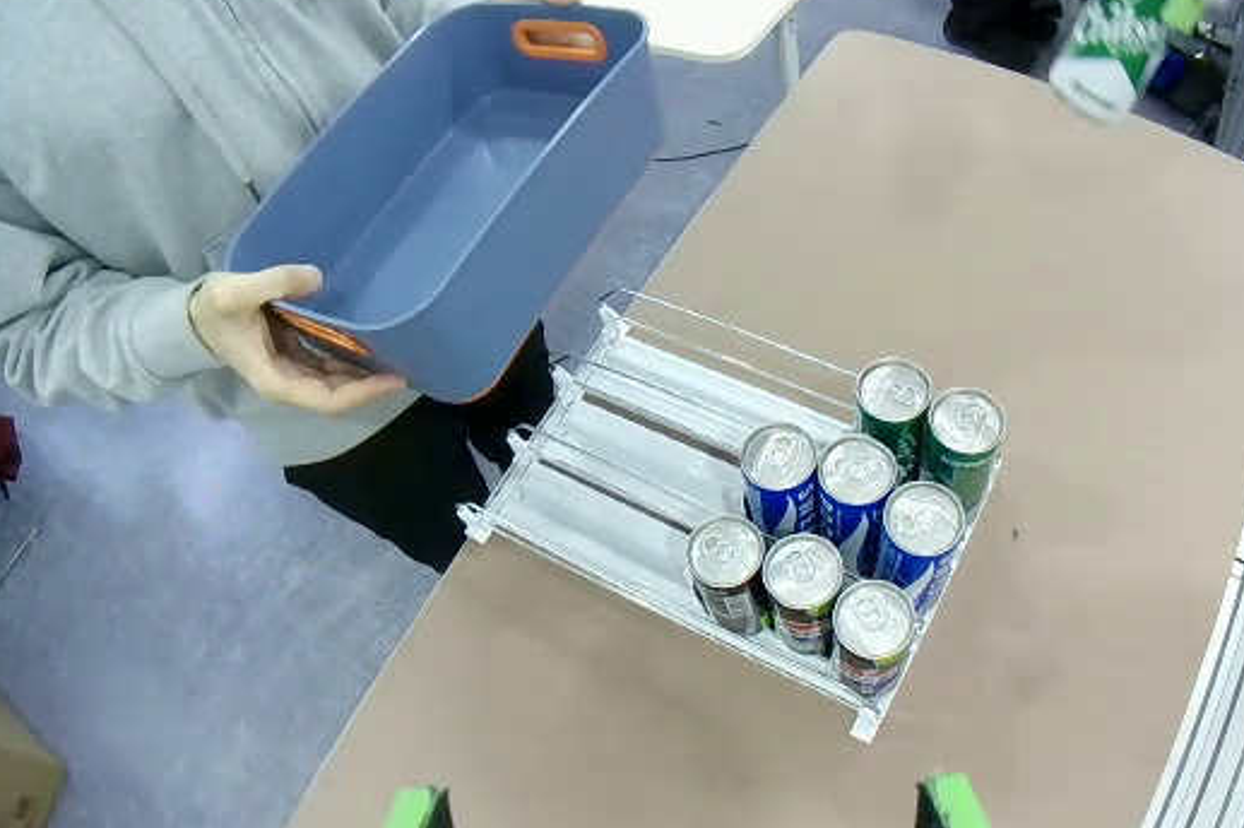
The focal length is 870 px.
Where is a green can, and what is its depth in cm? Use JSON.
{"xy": [963, 436], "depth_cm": 54.8}
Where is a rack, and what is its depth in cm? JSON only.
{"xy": [626, 463], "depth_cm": 73.5}
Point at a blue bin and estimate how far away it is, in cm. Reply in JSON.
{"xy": [455, 191], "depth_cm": 59.5}
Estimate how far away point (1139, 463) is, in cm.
67.0
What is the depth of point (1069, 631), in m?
0.63
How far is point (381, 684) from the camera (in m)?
0.69
